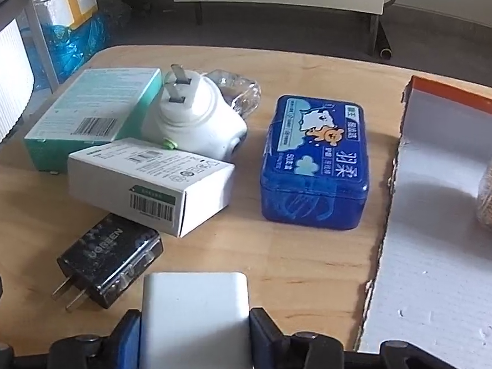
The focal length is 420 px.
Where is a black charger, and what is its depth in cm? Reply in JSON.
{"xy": [109, 267], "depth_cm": 19.4}
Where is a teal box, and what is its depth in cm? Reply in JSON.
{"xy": [91, 116], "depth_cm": 27.1}
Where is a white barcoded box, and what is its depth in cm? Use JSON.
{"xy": [151, 186], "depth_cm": 19.4}
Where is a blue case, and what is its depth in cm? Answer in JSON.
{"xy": [314, 170], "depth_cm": 20.8}
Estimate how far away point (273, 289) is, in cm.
20.0
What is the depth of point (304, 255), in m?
0.212
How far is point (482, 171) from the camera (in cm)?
23.3
